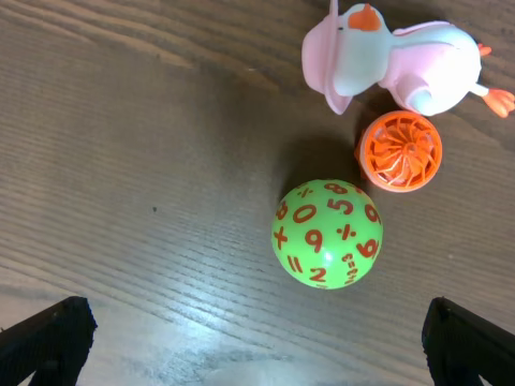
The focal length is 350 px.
[INFO] camera-nearest of the green number ball at 327,235 and the orange ribbed ball at 399,150: The green number ball
[INFO] the orange ribbed ball at 399,150 est. width: 52 millimeters
[INFO] depth of the pink-white duck toy: 202 millimeters
